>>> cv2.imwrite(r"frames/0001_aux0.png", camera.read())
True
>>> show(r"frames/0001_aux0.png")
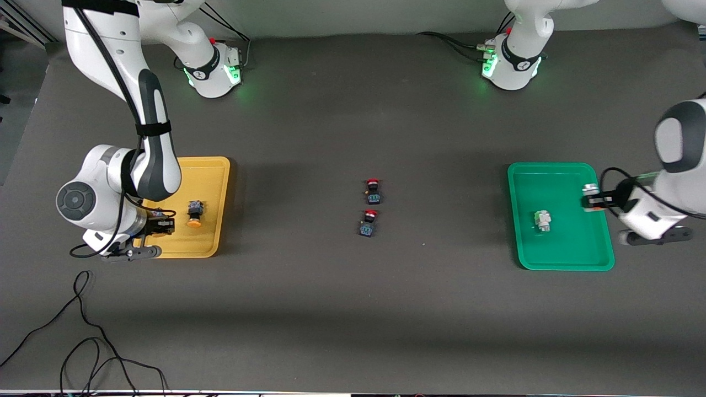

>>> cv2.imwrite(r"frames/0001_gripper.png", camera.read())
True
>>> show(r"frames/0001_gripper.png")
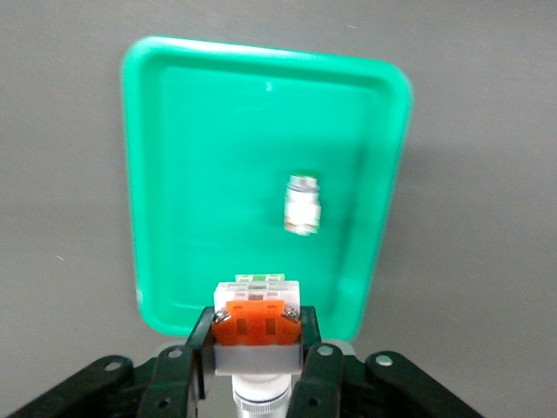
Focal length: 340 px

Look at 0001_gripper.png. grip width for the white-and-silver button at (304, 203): 1.4 inches
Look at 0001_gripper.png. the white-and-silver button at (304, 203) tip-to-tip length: 2.4 inches
